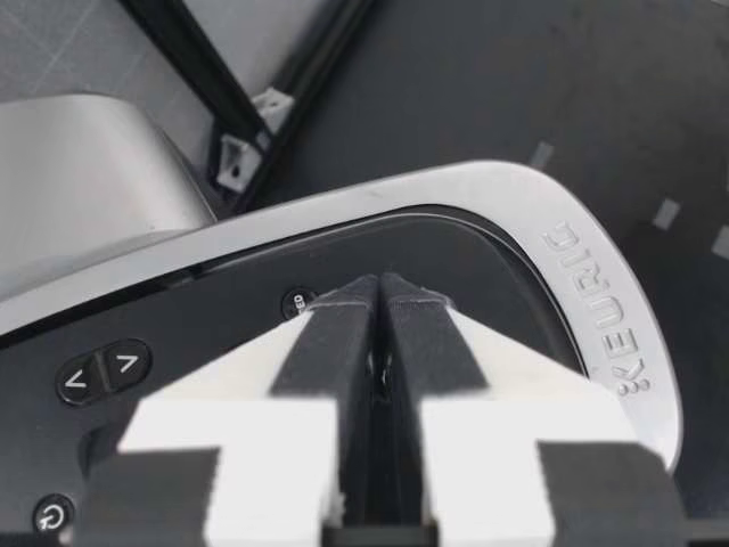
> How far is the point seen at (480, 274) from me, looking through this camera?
16.2cm
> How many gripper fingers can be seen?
There are two gripper fingers.
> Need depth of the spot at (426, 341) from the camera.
8.9cm
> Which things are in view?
Keurig machine, buttons, gripper fingers, dark surface, black frame bars.
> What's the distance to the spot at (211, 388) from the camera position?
7.3cm
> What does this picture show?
A two-fingered gripper is held over a black and silver Keurig machine, seen from above on a dark surface.
